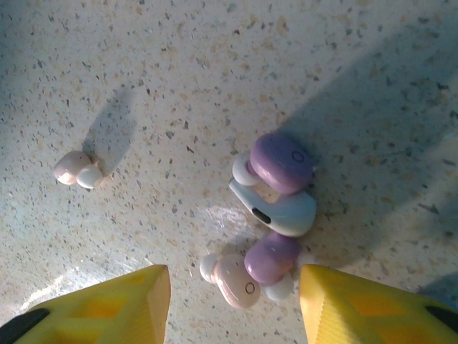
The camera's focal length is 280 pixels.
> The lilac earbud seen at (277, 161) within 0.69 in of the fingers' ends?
No.
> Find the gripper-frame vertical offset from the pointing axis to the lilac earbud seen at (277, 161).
Up 1.5 in.
